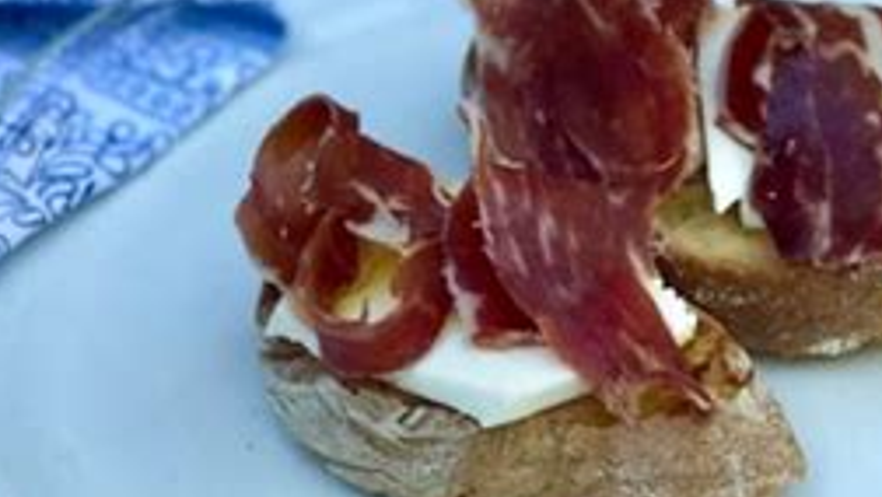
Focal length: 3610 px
- the toast with toppings @ (x=498, y=344) observed depth: 546 mm
- the fresh cheese @ (x=488, y=365) span: 64 mm
- line length the cured ham slice @ (x=582, y=166) to the fresh cheese @ (x=488, y=365): 58 mm
